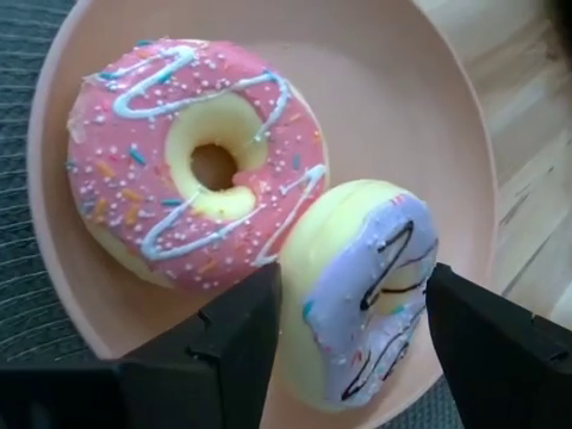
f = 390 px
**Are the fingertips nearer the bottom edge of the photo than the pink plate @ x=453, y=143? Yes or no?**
Yes.

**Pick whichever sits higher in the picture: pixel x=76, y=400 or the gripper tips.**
The gripper tips are higher in the picture.

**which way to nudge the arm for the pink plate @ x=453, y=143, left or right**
Right, as far as I can tell.

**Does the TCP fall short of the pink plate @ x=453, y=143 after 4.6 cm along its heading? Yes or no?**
Yes.

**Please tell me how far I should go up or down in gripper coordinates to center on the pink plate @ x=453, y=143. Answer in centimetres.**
For the arm to point straight at the pink plate @ x=453, y=143, its up/down shift in the tool frame is 2.4 cm up.

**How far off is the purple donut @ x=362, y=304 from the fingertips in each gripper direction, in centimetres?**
About 0.1 cm to the right, 0.5 cm down and 0.1 cm back.

